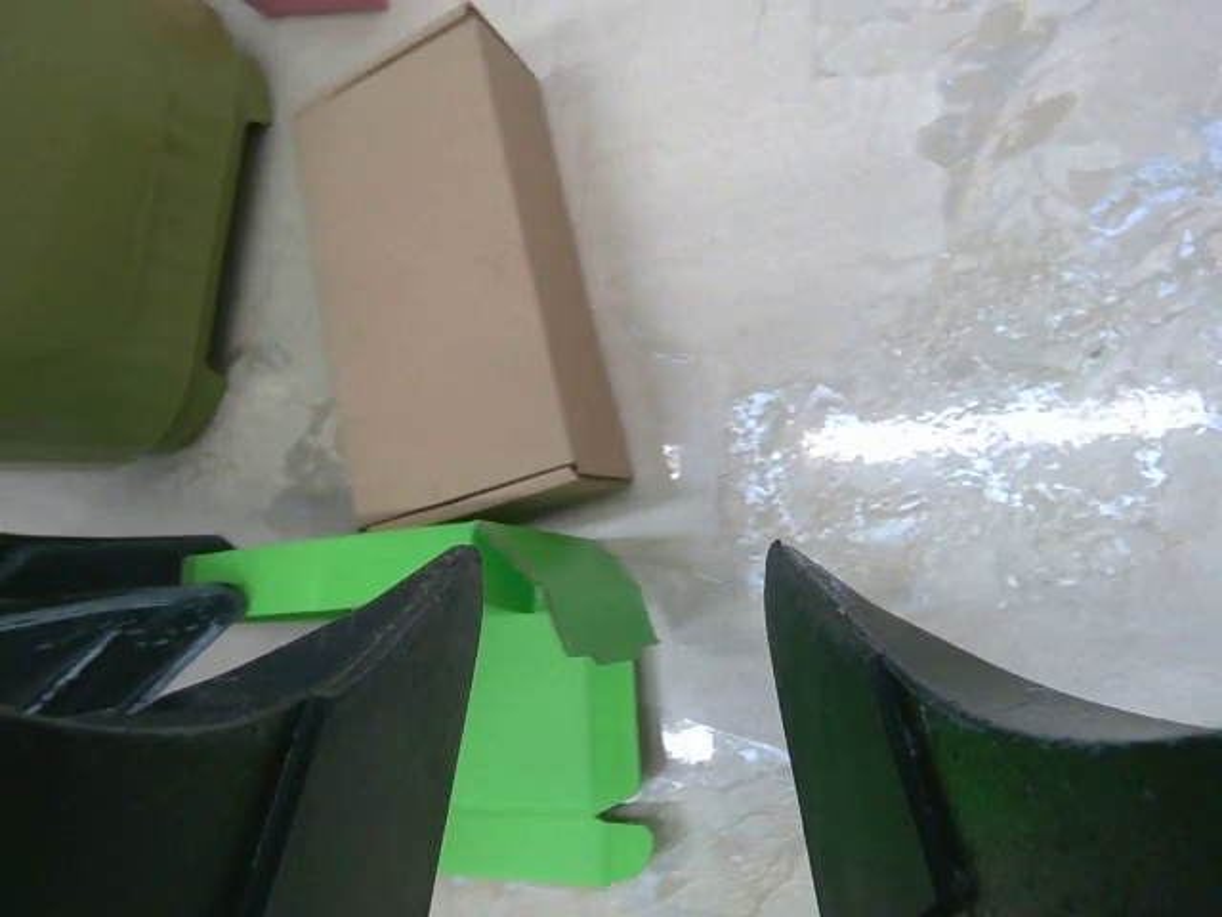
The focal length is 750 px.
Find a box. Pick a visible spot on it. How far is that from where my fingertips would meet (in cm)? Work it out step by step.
Where the fingertips would meet: at (619, 560), depth ≈ 14.9 cm
Box: at (472, 390), depth ≈ 26.1 cm
Ahead = object depth − fingertip depth = 26.1 − 14.9 = 11.2 cm
Right of the fingertips ≈ -5.2 cm
Down from the fingertips ≈ -4.5 cm
Total distance = √(ahead² + right² + down²) = √(11.2² + (-5.2)² + (-4.5)²) = 13.1 cm
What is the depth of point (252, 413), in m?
0.369
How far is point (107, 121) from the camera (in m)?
0.293
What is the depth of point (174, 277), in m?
0.332
